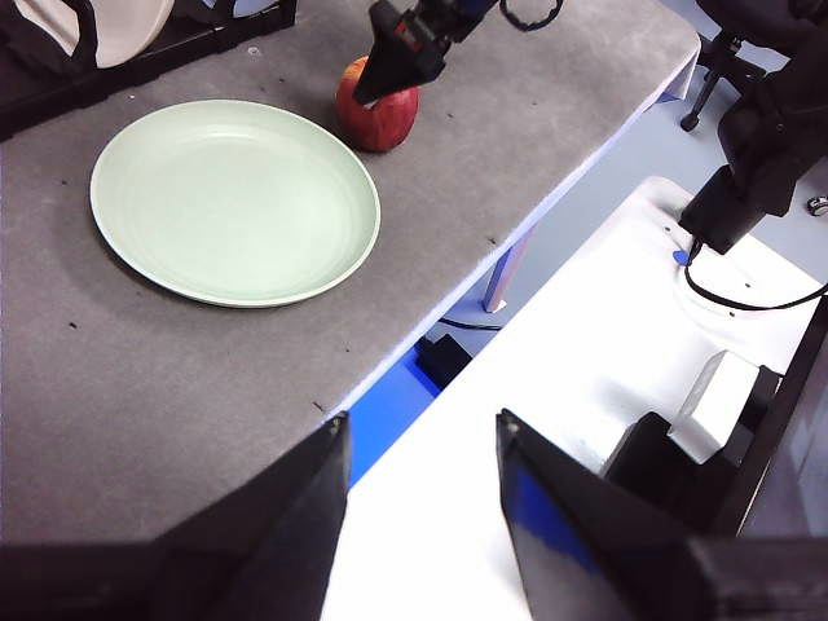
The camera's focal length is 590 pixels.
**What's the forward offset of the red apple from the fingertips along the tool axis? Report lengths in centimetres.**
About 40.2 cm.

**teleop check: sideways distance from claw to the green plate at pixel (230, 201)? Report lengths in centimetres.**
14.4 cm left.

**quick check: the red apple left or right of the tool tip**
Left.

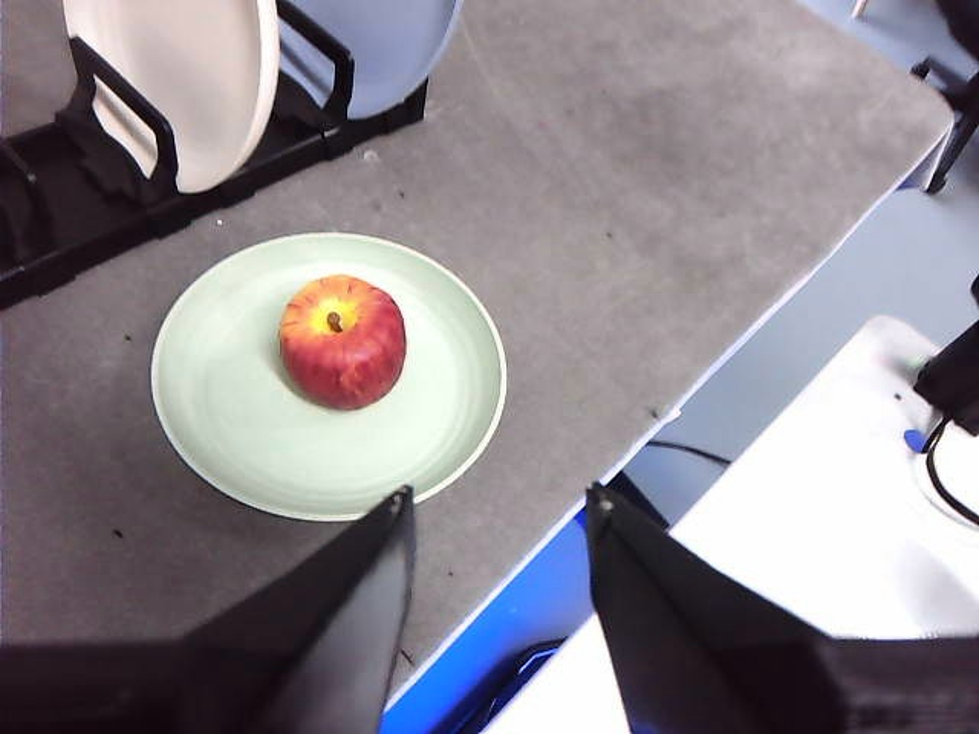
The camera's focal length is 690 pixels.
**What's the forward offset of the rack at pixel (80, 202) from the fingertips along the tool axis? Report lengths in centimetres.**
About 34.1 cm.

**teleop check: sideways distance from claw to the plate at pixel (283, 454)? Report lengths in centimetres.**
12.1 cm left.

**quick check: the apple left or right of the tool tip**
Left.

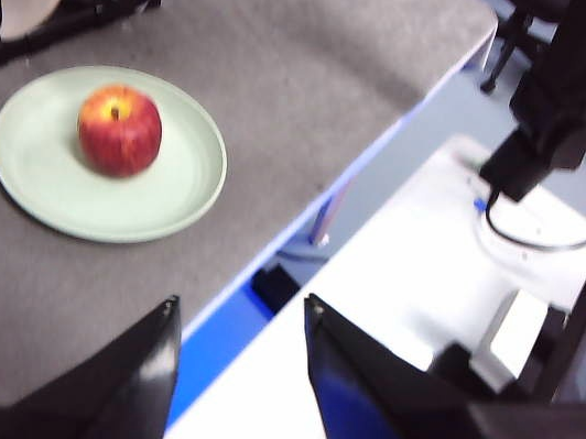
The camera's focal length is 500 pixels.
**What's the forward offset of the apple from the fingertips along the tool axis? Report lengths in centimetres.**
About 29.4 cm.

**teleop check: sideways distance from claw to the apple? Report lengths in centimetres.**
10.1 cm left.

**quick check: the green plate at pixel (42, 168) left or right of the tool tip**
Left.

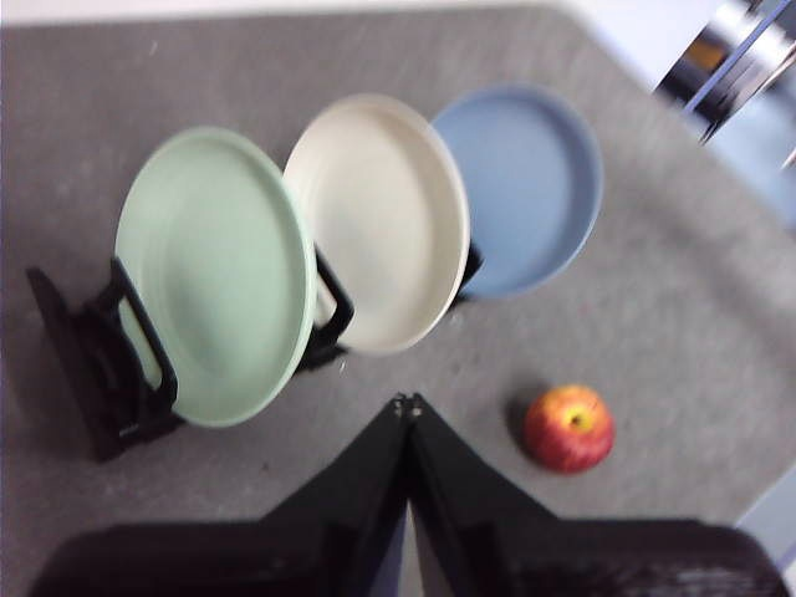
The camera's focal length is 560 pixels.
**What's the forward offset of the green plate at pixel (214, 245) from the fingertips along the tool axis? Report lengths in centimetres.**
About 27.3 cm.

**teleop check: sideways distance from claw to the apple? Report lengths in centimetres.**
13.6 cm right.

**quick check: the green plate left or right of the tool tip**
Left.

